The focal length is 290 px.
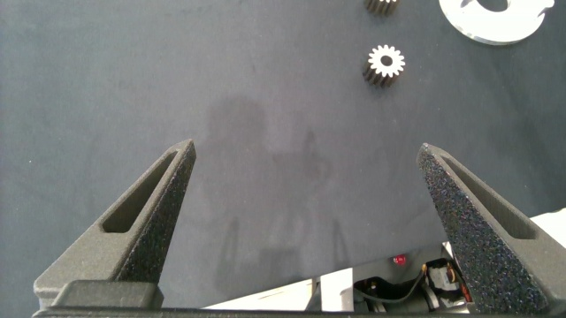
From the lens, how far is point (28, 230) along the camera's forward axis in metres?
0.289

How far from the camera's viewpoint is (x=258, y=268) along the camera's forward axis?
0.949 ft

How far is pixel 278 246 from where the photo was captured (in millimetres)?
296

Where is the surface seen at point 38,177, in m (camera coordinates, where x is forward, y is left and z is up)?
(0.302, 0.260, -0.020)

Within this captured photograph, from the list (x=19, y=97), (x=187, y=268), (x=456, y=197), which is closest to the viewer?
(x=456, y=197)

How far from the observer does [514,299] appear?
0.072 meters

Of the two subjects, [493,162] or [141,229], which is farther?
[493,162]

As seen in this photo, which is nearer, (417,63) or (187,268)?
(187,268)

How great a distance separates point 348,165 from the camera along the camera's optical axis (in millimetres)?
320

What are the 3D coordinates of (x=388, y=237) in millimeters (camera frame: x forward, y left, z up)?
(303, -112, -83)

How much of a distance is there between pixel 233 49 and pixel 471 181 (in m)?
0.316

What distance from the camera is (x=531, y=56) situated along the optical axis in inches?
14.46

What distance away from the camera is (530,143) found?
13.30 inches

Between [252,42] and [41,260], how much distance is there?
1.068ft

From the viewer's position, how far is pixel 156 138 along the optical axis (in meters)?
0.319

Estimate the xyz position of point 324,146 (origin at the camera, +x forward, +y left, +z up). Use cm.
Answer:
(32.5, -4.7, 1.4)

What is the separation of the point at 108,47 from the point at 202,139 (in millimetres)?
167

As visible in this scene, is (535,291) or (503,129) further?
(503,129)

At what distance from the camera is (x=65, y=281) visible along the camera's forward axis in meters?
0.064

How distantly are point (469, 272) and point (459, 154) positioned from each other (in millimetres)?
283

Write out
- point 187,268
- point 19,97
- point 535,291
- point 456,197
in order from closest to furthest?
point 535,291 → point 456,197 → point 187,268 → point 19,97

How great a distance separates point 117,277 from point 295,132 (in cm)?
27.3

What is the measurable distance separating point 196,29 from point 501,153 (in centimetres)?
39.6
